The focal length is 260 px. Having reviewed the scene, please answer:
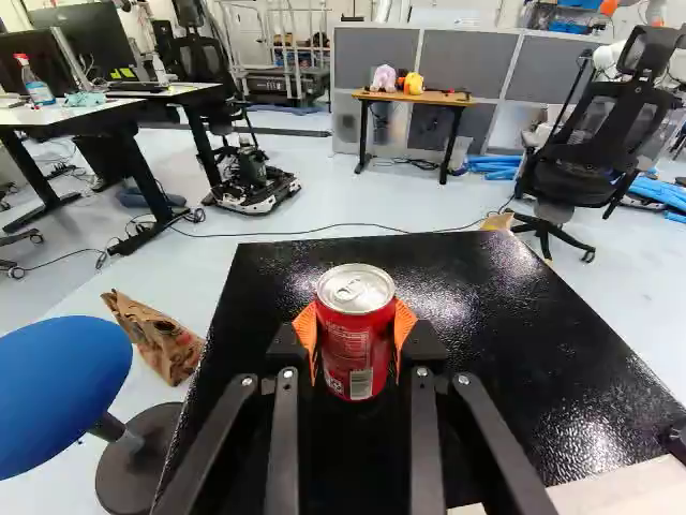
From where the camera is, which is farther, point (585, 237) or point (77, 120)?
point (585, 237)

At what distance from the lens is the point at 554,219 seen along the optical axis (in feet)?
5.56

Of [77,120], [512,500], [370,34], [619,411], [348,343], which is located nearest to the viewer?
[512,500]

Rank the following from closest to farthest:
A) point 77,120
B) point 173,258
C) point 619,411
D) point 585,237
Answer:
point 619,411 → point 77,120 → point 173,258 → point 585,237

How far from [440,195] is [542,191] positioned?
907 millimetres

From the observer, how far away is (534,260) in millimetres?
391

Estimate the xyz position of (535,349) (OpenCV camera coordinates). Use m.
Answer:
(0.198, 0.087, 0.275)

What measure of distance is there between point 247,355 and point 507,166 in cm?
312.3

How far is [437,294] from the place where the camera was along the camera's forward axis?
13.16 inches

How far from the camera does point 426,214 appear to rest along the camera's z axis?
2.10 meters

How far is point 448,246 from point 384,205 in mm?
1843

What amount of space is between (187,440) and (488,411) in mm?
232

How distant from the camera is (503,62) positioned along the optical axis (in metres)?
2.29

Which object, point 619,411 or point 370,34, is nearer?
point 619,411

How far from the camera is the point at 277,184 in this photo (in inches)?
82.98

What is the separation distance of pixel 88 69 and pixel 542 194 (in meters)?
2.77

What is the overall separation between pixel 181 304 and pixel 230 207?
911mm

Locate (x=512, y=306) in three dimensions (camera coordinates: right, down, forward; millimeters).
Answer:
(202, 47, 321)

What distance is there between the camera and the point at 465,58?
91.07 inches

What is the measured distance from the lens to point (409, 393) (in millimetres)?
118

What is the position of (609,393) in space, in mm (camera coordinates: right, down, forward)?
(248, 120, 239)

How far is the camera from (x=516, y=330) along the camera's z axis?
293 mm
